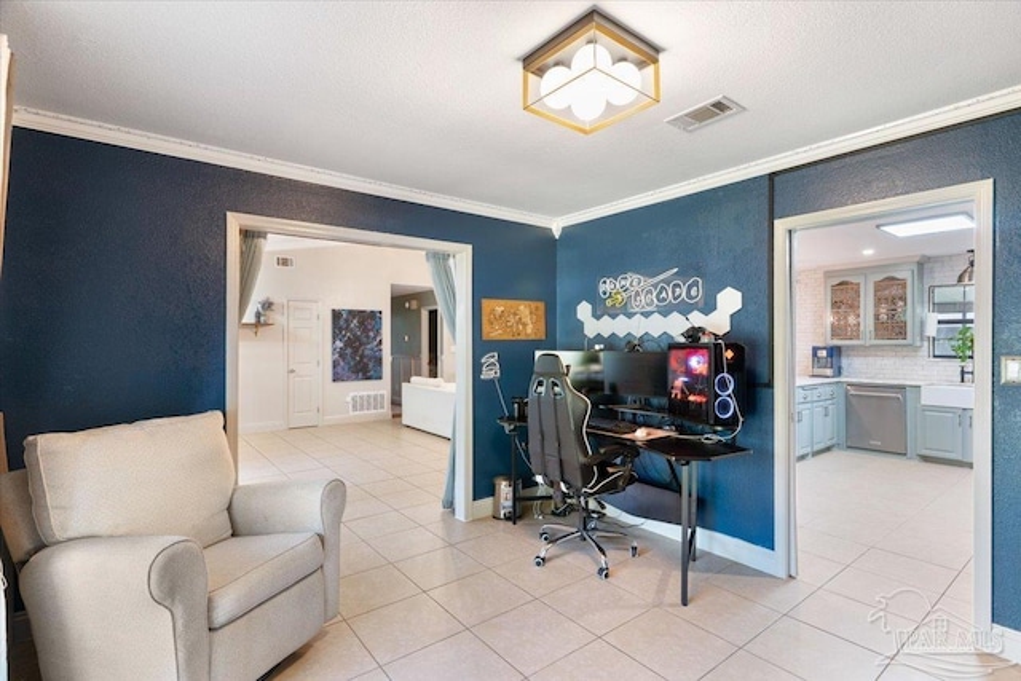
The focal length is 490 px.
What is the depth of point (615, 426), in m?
3.398
